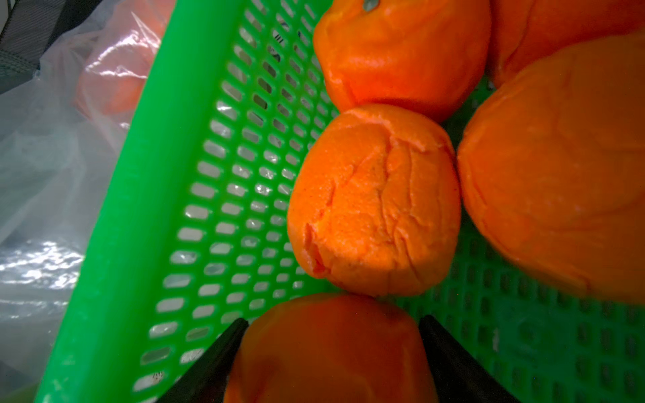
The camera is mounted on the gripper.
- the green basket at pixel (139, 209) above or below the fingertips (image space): Above.
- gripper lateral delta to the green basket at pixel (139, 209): Left by 6 cm.
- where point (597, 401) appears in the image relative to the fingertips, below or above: Below.
